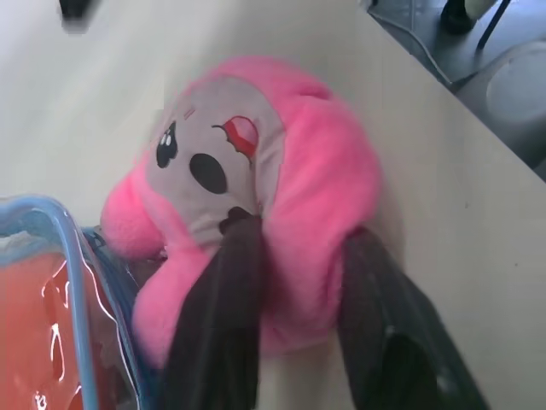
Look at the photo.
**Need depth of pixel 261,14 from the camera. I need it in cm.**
21.7 cm

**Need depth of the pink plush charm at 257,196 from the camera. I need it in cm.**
9.3 cm

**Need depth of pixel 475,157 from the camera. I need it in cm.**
14.1 cm

